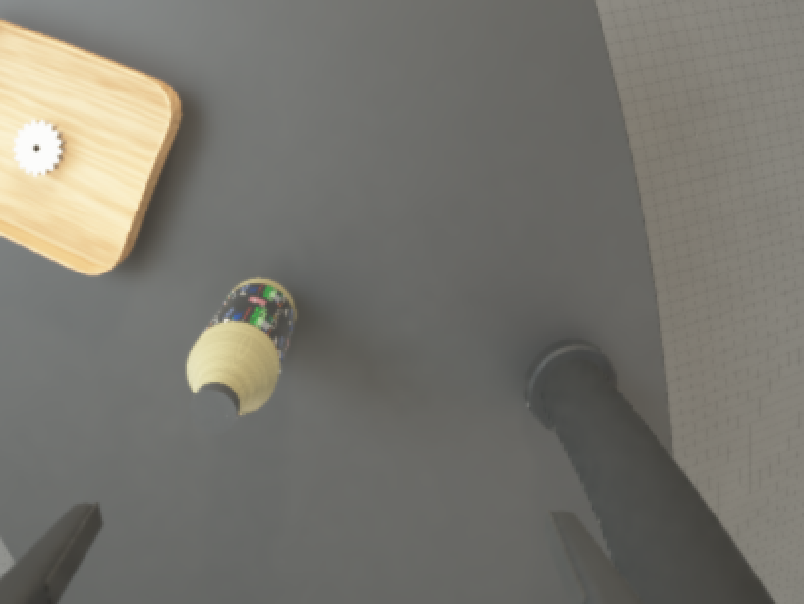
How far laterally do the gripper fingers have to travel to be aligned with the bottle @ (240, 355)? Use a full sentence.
With respect to the gripper tips, the lateral displacement of the bottle @ (240, 355) is 0.075m left.
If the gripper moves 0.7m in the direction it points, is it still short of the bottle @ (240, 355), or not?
no
